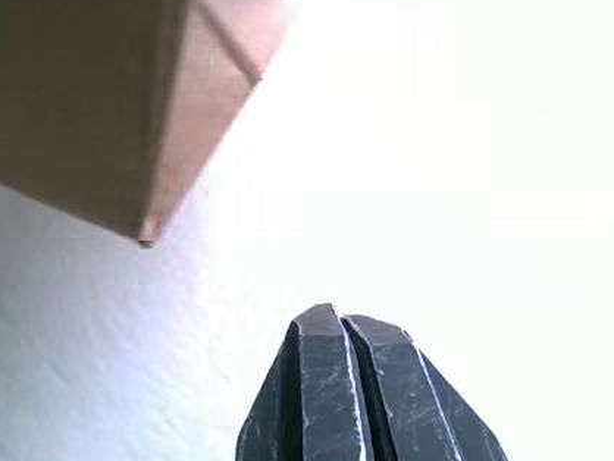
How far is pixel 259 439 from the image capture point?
2.50 inches

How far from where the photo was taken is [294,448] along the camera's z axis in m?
0.060

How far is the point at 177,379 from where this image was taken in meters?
0.138

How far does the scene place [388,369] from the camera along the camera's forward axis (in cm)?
7.1

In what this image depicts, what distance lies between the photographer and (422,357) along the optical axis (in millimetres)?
75
